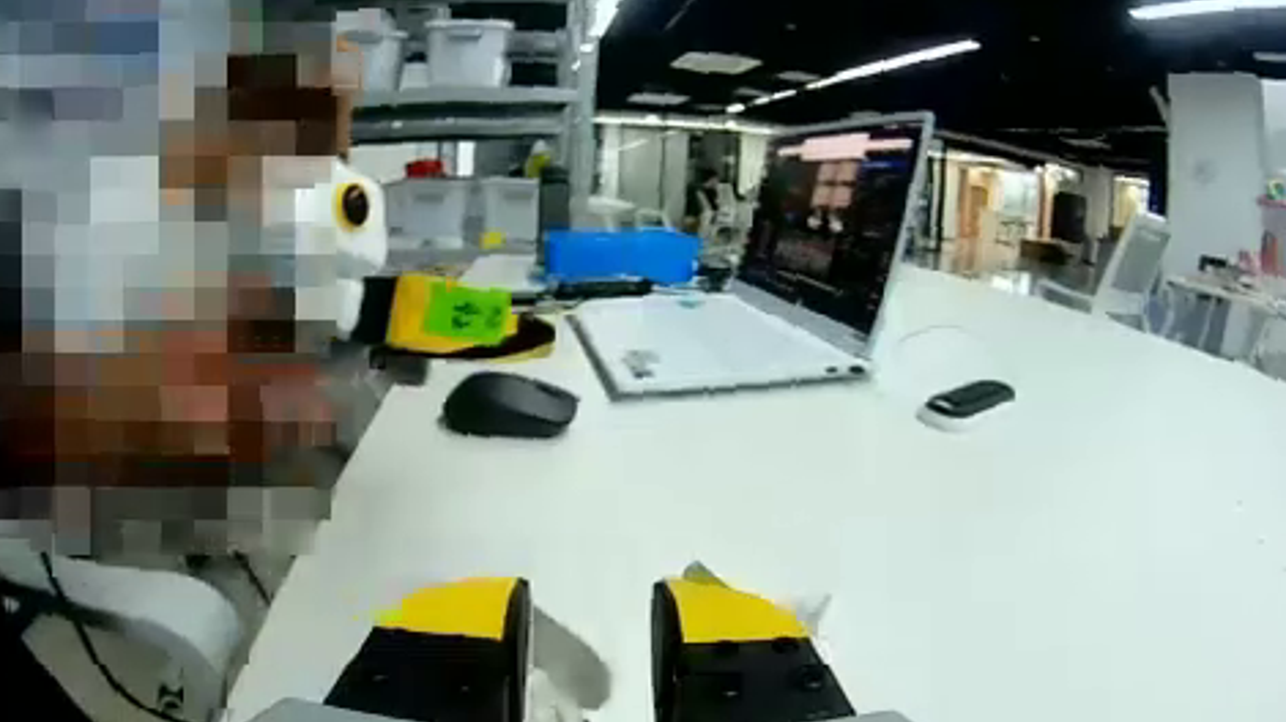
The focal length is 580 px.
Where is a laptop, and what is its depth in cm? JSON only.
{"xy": [794, 318], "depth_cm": 64.2}
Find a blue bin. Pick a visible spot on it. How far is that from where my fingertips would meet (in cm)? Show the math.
Where the fingertips would meet: pixel (647, 541), depth ≈ 12.8 cm
Blue bin: pixel (581, 255), depth ≈ 103.7 cm
Ahead = object depth - fingertip depth = 103.7 - 12.8 = 90.9 cm
Right of the fingertips ≈ -4.4 cm
Down from the fingertips ≈ -14.7 cm
Total distance = √(ahead² + right² + down²) = √(90.9² + (-4.4)² + (-14.7)²) = 92.2 cm
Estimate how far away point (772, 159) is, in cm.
77.5
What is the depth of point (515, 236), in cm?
203.4
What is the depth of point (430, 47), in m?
1.816
